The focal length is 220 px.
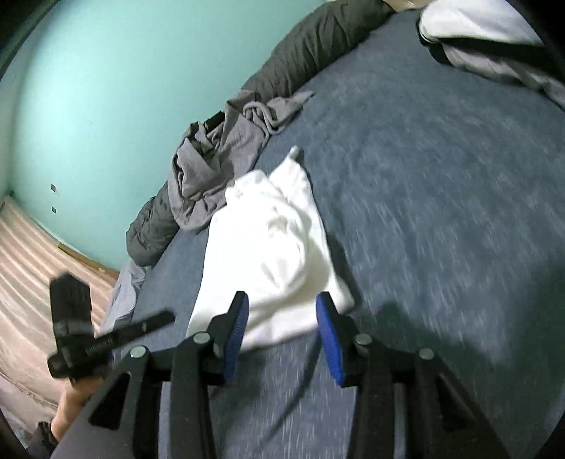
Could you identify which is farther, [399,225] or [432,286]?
[399,225]

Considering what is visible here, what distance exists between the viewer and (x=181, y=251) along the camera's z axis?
72.9cm

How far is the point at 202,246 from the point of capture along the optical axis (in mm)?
552

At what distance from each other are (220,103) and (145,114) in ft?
1.531

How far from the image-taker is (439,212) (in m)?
0.137

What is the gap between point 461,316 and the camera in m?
0.093

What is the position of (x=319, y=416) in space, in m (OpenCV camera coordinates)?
(0.030, 0.139, 0.129)

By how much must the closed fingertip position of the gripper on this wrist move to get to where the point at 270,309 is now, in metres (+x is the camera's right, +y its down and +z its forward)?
(-0.013, 0.031, 0.077)

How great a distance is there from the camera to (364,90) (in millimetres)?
320

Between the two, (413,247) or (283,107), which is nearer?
(413,247)

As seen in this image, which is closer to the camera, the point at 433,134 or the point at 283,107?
the point at 433,134

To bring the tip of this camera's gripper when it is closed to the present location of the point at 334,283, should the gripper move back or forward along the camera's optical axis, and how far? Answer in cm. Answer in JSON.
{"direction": "forward", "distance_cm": 4.1}

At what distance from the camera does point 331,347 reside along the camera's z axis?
80mm

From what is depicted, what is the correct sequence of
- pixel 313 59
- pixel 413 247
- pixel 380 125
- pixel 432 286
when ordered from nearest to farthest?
pixel 432 286 < pixel 413 247 < pixel 380 125 < pixel 313 59

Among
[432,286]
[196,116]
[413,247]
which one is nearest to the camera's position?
[432,286]

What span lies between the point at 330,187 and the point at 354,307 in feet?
0.511

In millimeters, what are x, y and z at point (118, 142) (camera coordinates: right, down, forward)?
(-1049, -633, 981)

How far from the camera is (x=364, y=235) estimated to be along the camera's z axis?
0.192m

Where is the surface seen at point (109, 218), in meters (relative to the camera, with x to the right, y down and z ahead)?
(-1.415, -0.188, 1.356)

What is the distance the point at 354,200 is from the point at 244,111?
0.589m

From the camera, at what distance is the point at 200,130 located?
0.661 meters

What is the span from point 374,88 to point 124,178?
5.019 ft

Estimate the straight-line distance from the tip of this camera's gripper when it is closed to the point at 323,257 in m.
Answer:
0.078

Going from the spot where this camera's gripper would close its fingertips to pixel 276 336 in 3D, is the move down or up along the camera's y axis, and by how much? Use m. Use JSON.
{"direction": "down", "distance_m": 0.058}

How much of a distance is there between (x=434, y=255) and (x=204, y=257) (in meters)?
0.477

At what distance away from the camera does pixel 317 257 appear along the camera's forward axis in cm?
20.0

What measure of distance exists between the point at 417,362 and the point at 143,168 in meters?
1.520
